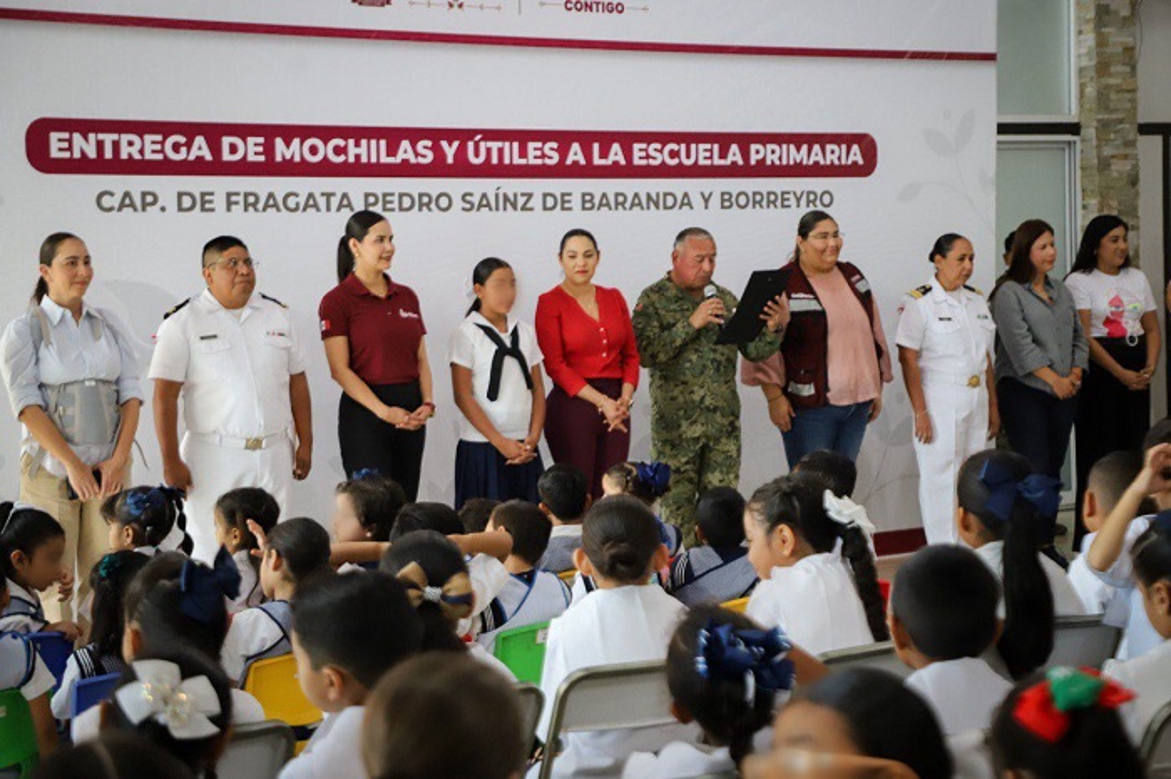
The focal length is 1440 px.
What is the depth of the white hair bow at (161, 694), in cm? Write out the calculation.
Opposite edges: (114, 693), (219, 728)
True size ~ 14.7 cm
Size in the image = sqrt((219 - 114)**2 + (728 - 693)**2) = 111 px
Distance from the camera = focal length * true size / size in the image = 1440 * 14.7 / 111 = 190.7 cm
